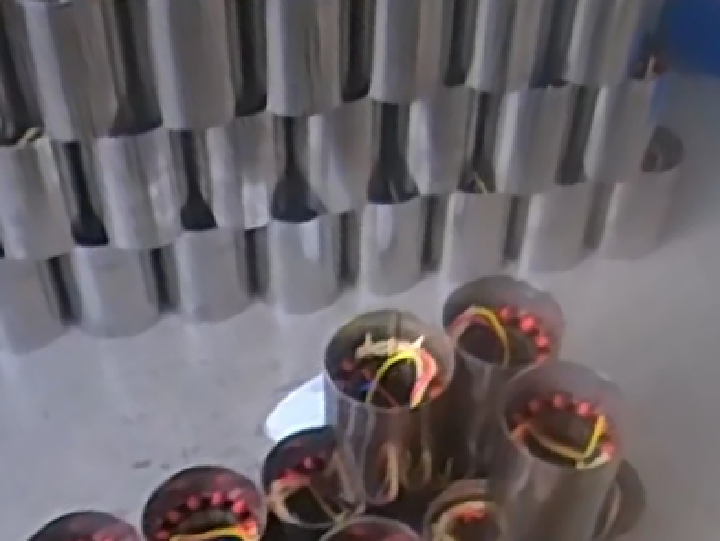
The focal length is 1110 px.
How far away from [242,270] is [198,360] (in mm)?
98

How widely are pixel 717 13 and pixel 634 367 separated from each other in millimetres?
477

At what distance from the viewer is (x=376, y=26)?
926mm

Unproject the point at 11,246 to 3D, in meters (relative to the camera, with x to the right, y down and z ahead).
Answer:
(-0.300, -0.020, 0.999)

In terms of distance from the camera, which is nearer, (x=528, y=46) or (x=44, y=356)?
(x=528, y=46)

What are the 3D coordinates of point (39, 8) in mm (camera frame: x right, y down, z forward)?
(-233, -191, 847)

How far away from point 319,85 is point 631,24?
28.2cm

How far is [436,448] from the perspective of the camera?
887mm

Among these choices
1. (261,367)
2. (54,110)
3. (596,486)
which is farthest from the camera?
(261,367)

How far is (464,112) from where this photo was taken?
1016mm

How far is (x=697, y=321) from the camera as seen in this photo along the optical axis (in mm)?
1152

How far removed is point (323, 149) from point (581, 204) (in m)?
0.29

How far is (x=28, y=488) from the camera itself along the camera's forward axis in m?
0.98

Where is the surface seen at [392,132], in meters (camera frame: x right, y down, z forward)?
(0.031, -0.126, 1.023)

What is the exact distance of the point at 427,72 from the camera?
975 mm

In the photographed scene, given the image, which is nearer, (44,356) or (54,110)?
(54,110)

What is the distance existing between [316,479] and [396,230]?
0.985ft

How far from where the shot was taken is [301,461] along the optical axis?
0.90m

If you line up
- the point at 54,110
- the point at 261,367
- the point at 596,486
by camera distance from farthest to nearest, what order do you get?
the point at 261,367, the point at 54,110, the point at 596,486

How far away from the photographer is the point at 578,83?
100.1cm

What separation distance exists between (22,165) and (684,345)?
2.209 feet

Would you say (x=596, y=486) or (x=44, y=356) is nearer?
(x=596, y=486)

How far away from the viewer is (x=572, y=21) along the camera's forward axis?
3.123ft
